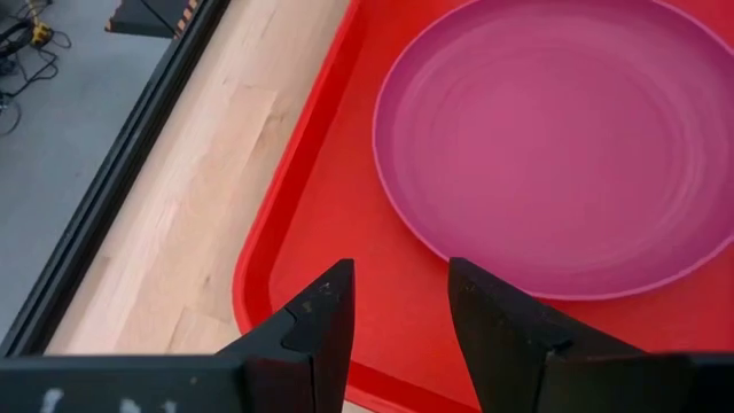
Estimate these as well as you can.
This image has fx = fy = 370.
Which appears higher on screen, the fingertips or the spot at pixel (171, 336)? The fingertips
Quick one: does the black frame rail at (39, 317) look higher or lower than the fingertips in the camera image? Lower
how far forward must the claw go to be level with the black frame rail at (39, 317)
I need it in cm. 16.4 centimeters
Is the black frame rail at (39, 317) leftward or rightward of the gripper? Left
